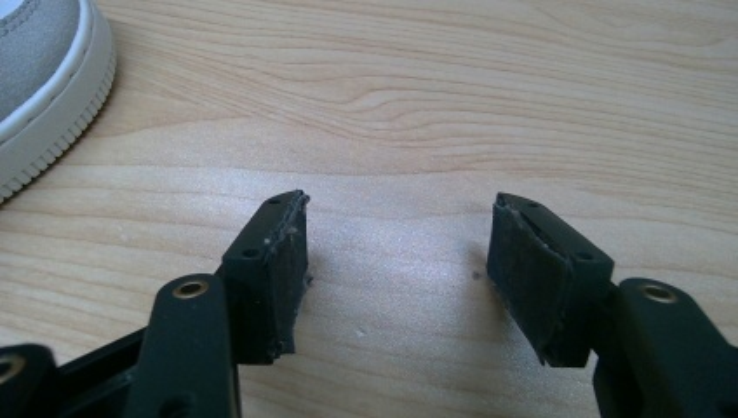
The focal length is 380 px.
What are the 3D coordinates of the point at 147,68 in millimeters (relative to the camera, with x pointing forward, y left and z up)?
(147, 86, 55)

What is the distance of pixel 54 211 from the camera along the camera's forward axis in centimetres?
11.5

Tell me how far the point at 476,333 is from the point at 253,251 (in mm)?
65

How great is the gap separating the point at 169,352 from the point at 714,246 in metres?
0.143

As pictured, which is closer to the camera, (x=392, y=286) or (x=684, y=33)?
(x=392, y=286)

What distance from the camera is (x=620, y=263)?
0.356 feet

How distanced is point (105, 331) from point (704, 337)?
0.125 meters

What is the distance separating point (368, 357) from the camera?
0.095m

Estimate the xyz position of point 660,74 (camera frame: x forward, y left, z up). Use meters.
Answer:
(0.148, -0.115, 0.053)

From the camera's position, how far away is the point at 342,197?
11.8 cm

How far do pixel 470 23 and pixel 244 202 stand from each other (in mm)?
122

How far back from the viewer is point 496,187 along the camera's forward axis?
12.1 centimetres

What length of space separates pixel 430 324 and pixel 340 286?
0.026 m

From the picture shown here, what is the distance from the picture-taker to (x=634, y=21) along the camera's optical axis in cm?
16.5

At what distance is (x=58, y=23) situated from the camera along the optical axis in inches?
4.68

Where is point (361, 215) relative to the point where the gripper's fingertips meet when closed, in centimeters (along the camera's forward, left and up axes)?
(0.3, 1.1, 0.5)

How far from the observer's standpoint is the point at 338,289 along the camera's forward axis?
0.104 meters

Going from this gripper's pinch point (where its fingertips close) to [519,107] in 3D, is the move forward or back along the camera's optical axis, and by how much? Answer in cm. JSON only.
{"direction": "forward", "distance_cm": 2.6}

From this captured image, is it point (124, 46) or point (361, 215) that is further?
point (124, 46)

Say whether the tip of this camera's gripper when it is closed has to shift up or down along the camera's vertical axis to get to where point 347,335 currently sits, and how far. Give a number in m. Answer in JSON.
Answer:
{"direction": "down", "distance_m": 0.026}

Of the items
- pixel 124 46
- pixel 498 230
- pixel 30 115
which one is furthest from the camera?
pixel 124 46

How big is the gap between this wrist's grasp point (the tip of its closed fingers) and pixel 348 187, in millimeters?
22

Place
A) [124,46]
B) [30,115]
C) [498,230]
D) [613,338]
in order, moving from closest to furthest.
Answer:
1. [613,338]
2. [498,230]
3. [30,115]
4. [124,46]

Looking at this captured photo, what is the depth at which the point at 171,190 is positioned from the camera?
119mm

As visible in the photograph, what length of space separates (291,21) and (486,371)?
15.2 centimetres

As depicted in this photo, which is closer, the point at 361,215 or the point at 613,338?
the point at 613,338

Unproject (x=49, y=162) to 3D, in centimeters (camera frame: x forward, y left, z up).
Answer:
(12.1, 10.3, 1.5)
